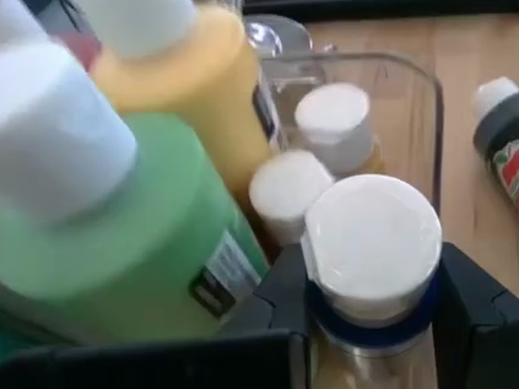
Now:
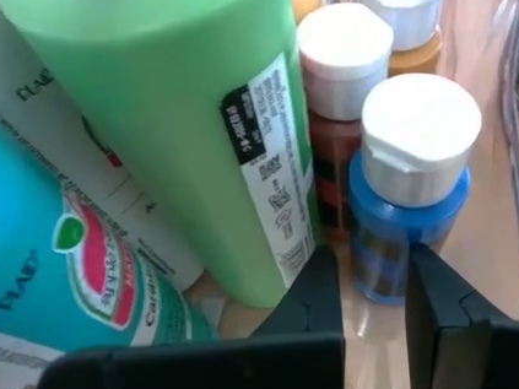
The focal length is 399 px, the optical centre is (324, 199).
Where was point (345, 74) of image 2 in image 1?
[285, 220]
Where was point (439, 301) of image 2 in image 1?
on the gripper
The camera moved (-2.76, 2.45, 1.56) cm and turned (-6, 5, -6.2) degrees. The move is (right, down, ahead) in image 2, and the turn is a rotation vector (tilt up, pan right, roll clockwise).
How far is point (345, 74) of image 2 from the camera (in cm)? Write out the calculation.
In image 1: (285, 220)
Lens distortion: small
Corrected for the turn = (285, 220) rotated by (6, -5, 6.2) degrees = (250, 172)
Disparity in y = 172 - 74 = 98 px
Pixels from centre = 172 - 199 = -27 px
Depth = (focal length * move down - pixels from centre * move ahead) / disparity = (399 * 2.45 - (-27) * 1.56) / 98 = (977.55 - (-42.12)) / 98 = 1019.67 / 98 = 10.4 cm
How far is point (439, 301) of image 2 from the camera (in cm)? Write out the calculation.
In image 1: it moves with the camera, so can't triangulate
Depth by eye ~ 7.7 cm
